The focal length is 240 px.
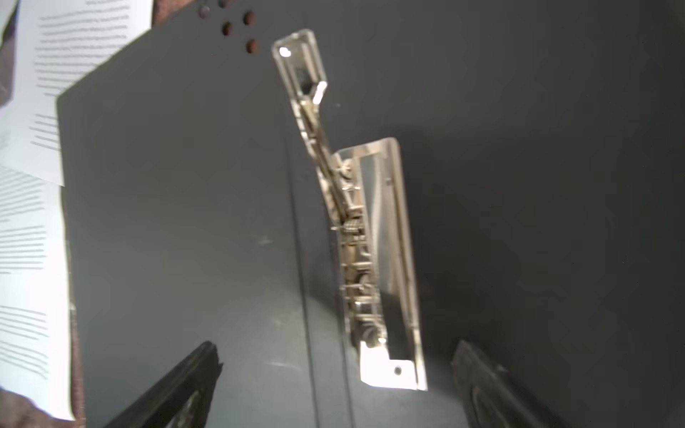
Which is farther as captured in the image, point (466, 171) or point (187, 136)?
point (187, 136)

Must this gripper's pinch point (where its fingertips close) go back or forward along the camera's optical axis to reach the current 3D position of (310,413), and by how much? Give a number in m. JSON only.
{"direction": "forward", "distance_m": 0.029}

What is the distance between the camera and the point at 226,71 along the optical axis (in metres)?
0.137

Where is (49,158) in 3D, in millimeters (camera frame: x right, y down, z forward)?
(-268, -51, 227)

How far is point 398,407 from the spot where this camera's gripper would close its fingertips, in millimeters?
43

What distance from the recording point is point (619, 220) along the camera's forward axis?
3.01 inches

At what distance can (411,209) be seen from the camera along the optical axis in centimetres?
10.0

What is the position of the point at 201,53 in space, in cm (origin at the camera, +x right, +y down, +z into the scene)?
(-7.9, -9.1, 14.5)

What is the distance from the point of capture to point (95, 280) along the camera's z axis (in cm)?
20.1

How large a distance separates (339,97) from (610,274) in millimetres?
116

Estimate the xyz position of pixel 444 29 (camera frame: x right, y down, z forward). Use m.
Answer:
(0.043, -0.067, 0.093)

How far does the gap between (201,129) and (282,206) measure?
7.3 centimetres

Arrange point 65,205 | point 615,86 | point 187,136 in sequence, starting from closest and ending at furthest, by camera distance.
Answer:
point 615,86 → point 187,136 → point 65,205

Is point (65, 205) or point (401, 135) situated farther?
point (65, 205)

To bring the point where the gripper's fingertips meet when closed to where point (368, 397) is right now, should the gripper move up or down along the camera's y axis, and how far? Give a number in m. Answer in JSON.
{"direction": "down", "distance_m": 0.028}

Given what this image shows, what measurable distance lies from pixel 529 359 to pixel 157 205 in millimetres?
214

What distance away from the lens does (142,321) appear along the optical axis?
0.177 metres

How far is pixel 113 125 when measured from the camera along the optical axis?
0.182 m

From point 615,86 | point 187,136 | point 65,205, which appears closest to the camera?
point 615,86

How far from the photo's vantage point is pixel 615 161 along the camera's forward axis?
0.076m

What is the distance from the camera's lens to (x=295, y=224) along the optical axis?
0.123 m

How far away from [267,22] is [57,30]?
236 millimetres

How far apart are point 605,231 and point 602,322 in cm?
2.8

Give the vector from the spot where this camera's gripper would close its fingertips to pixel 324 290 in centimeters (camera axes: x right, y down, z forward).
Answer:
(-0.4, -1.6, 2.4)

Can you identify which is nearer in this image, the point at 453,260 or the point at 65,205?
the point at 453,260

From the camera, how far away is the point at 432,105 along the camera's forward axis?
96 mm

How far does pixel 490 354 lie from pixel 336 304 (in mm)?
64
